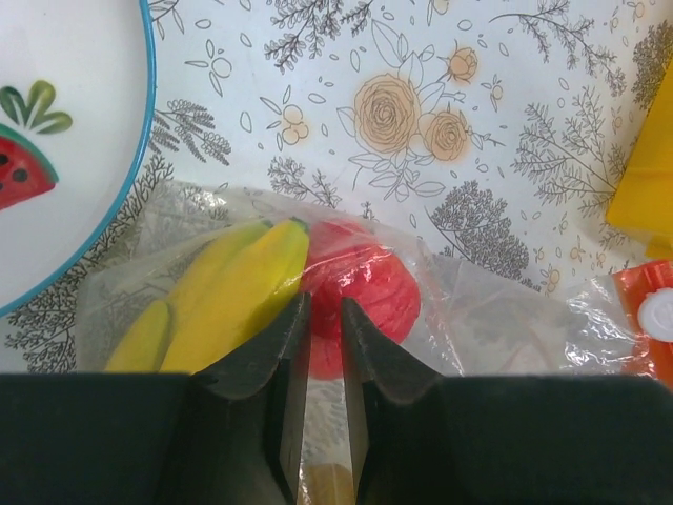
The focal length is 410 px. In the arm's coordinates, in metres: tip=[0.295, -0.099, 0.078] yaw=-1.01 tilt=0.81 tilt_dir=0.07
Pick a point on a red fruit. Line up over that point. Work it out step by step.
Red fruit: pixel (349, 265)
Going straight down, the gripper lands at: (321, 304)
Offset right in the picture: about 0.013 m
Offset up in the picture: about 0.013 m
Picture right, in the arm's axes = (cos(yaw), sin(yaw)) = (cos(-1.01), sin(-1.01)) = (0.532, -0.847)
Picture up, in the arm's axes = (-sin(yaw), cos(yaw)) = (0.847, 0.532)
Move = offset right * picture right + offset up * picture up = 0.013 * (0.532, -0.847) + 0.013 * (0.847, 0.532) = (0.018, -0.004) m
New position = tip + move = (0.295, -0.099) + (0.018, -0.004) = (0.313, -0.103) m
Length of the move = sqrt(0.018^2 + (-0.004)^2) = 0.018 m
Lined up before the move (within 0.02 m)? 0.018 < 0.02, so yes
